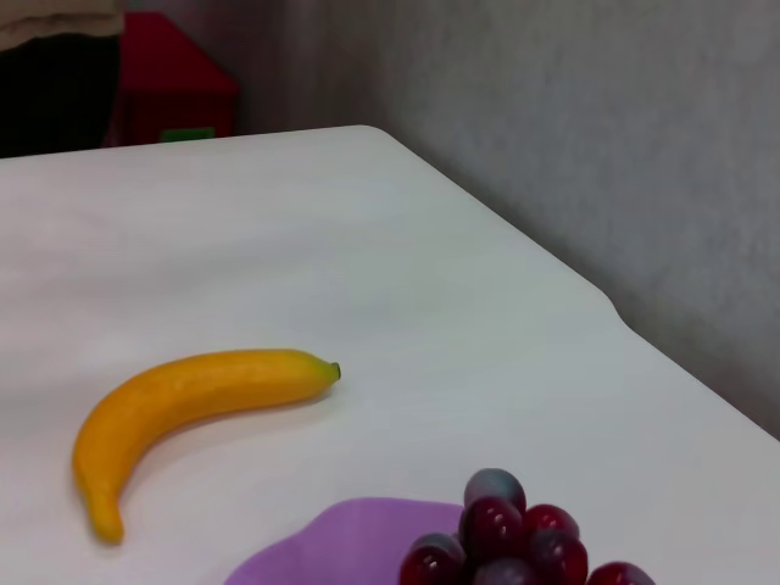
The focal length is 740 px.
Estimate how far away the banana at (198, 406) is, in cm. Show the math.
Real size: about 15.2 cm
Edges: (80, 493), (275, 350)
Apparent size = sqrt((275 - 80)^2 + (493 - 350)^2) = 242 px
Distance = focal length * real size / apparent size = 740 * 15.2 / 242 = 46.5 cm
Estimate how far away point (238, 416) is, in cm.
50.4
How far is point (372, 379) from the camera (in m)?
0.567
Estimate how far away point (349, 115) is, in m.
1.142
